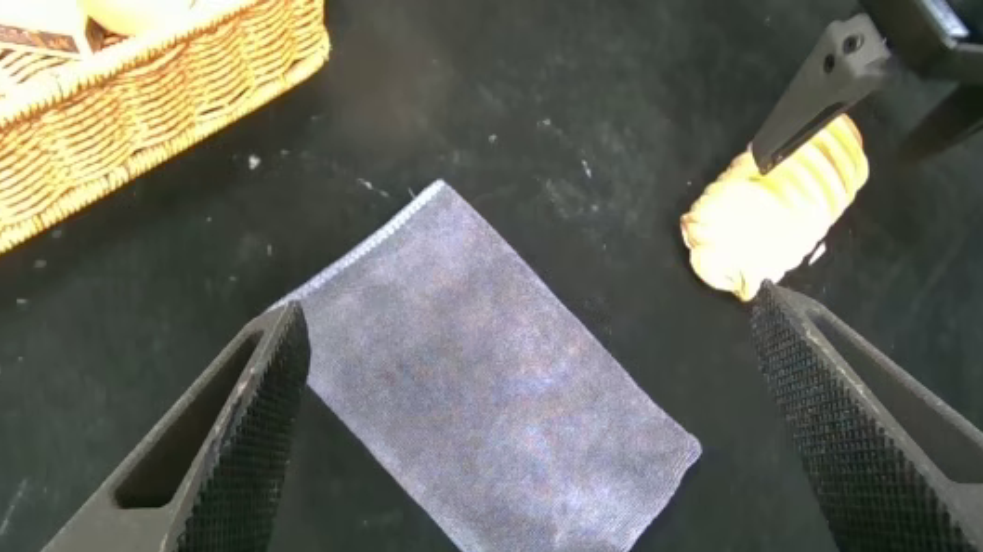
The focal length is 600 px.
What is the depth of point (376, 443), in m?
0.251
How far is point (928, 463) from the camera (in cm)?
7.9
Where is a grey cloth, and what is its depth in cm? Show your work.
Position in the image: (465, 374)
Endpoints: (344, 258), (626, 551)
Span in the image = sqrt((626 - 344)**2 + (551 - 258)**2) = 407 px
Actual span ~ 17.8 cm
Distance from the camera = focal length * actual span / span in the image = 600 * 17.8 / 407 = 26.2 cm
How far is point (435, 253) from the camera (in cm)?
28.3
